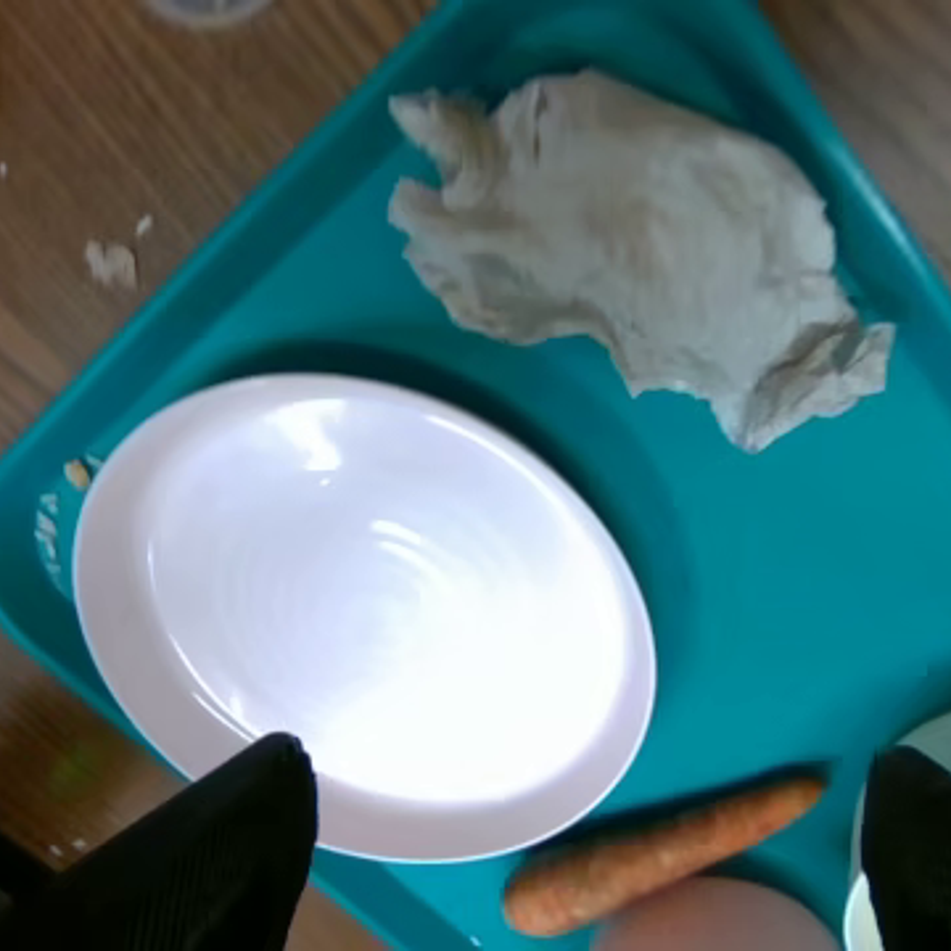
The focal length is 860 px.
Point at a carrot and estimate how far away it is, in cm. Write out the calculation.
Position in the image: (598, 873)
Edge pixels: (506, 908), (809, 807)
Apparent span = √((809 - 506)² + (908 - 807)²) = 319 px
True span ≈ 11.6 cm
Depth = focal length · true span / apparent span = 860 · 11.6 / 319 = 31.3 cm
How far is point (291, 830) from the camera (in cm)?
9.0
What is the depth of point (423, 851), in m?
0.31
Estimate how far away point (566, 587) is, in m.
0.26
